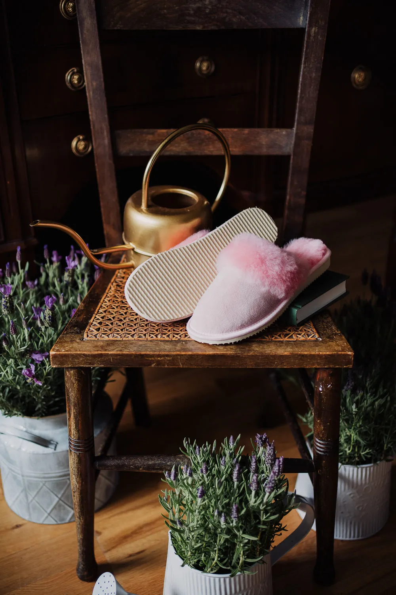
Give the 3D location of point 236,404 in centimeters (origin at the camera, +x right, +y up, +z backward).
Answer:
(9, -25, -141)

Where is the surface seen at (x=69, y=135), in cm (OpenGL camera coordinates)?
(-29, 36, -132)

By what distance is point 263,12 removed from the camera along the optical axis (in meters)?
1.01

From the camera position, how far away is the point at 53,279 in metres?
1.15

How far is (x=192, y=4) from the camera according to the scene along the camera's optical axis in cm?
101

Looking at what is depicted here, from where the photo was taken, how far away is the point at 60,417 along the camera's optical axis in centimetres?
103

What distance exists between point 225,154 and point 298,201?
0.57 feet

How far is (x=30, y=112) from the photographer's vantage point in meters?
1.24

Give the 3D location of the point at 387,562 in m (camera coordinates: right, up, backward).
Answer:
(0.32, -0.45, -1.00)

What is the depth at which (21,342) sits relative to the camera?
991 mm

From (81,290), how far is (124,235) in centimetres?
17

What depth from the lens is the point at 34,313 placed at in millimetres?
1003

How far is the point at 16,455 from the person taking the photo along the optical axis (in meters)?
1.03

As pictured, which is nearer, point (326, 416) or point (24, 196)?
point (326, 416)

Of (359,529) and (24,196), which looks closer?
(359,529)

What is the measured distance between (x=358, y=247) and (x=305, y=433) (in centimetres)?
105

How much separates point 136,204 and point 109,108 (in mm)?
355

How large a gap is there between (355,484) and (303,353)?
347mm

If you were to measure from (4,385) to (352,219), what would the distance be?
5.81ft

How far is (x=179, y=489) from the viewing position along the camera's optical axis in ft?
2.65

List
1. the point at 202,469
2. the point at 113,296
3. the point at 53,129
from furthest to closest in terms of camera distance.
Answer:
the point at 53,129, the point at 113,296, the point at 202,469

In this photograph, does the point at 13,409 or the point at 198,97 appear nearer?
the point at 13,409

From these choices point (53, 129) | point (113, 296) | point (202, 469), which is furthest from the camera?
point (53, 129)
